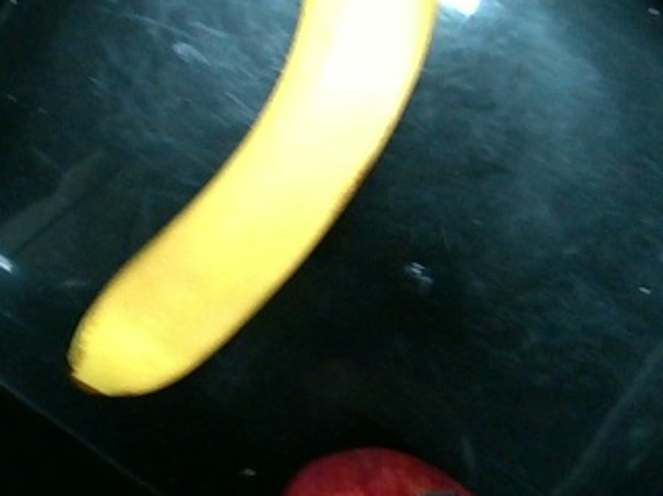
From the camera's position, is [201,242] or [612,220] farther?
[612,220]

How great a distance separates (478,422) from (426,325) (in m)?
0.036

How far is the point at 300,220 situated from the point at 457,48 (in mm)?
72

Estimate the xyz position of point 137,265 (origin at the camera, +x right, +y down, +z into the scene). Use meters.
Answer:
(-0.053, 0.005, 0.213)

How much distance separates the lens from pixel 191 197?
24.4cm

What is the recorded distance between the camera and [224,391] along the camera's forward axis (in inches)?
10.21

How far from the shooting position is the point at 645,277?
0.252 m

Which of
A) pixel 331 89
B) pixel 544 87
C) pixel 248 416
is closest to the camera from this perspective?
pixel 331 89

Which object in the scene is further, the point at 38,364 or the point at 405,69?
the point at 38,364

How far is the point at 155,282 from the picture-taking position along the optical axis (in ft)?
0.695

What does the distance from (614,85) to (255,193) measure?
11.0cm

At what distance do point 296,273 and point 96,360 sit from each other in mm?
67

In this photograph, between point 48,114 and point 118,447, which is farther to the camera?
point 118,447

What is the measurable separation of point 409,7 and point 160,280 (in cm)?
9.5

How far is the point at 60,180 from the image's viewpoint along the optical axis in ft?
0.794

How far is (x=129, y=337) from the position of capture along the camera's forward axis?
21.7 centimetres

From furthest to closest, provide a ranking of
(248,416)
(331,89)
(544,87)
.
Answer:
(248,416) → (544,87) → (331,89)

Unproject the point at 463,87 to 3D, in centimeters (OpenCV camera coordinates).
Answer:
(3.8, -4.7, 23.7)

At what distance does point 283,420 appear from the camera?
262 mm

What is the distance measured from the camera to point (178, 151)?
9.46 inches

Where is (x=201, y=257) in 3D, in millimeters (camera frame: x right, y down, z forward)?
(-35, 2, 209)

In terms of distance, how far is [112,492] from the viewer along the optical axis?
0.839 feet

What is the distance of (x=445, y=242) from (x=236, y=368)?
3.02 inches
